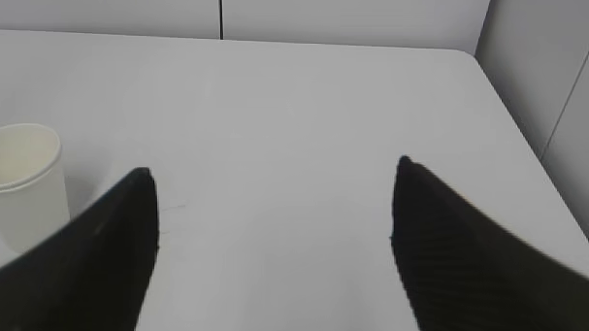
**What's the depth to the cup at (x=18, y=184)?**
Roughly 35 cm.

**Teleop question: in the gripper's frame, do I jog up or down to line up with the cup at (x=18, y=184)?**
Move the gripper down.

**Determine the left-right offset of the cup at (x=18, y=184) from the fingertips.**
Roughly 18 cm left for the cup at (x=18, y=184).

